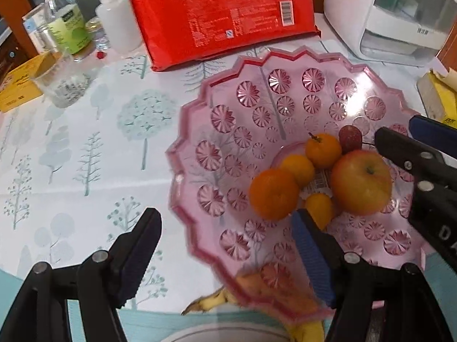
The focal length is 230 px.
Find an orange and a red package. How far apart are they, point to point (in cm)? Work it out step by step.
Orange: at (274, 191), depth: about 18.6 cm
Red package: at (205, 7), depth: about 25.3 cm
Offset across the image: about 23.9 cm
Depth offset = 25.3 - 18.6 = 6.7 cm
Total distance = sqrt(offset across the image^2 + depth offset^2) = sqrt(23.9^2 + 6.7^2) = 24.8 cm
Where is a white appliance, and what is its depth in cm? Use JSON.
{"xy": [386, 15], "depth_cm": 21.4}
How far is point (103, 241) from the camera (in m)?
0.216
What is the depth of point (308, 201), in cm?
19.8
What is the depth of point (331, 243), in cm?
8.2
